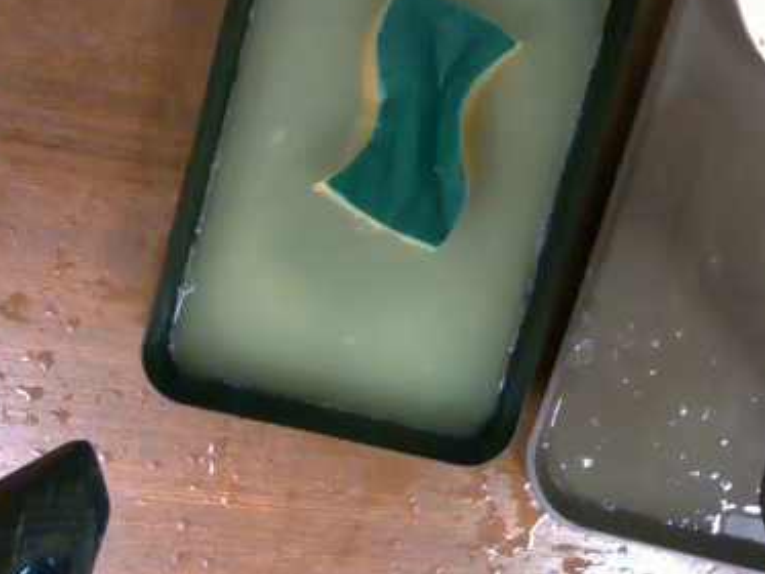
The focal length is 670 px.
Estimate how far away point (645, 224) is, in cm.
37.4
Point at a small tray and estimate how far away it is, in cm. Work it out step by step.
Location: (384, 431)
Edge pixels: (201, 115), (583, 208)
Apparent size = √((583 - 201)² + (208 - 115)²) = 393 px
Real size ≈ 20.6 cm
Depth = focal length · real size / apparent size = 670 · 20.6 / 393 = 35.1 cm
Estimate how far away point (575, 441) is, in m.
0.382
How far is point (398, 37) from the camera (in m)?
0.333
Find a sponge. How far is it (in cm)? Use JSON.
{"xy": [439, 50], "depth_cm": 33.4}
